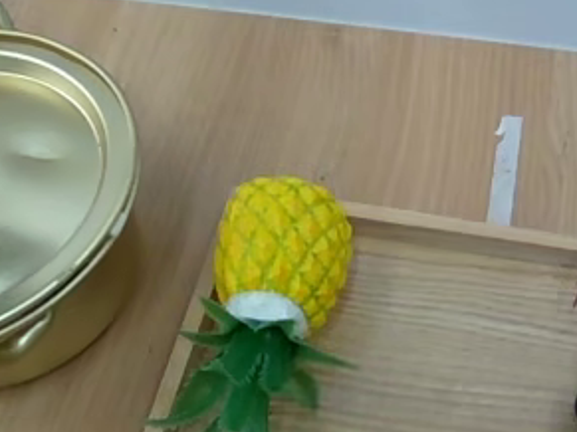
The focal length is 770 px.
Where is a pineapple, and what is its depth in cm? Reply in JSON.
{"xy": [282, 260], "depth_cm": 30.7}
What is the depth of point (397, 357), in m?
0.347
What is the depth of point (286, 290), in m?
0.307
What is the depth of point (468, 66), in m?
0.446
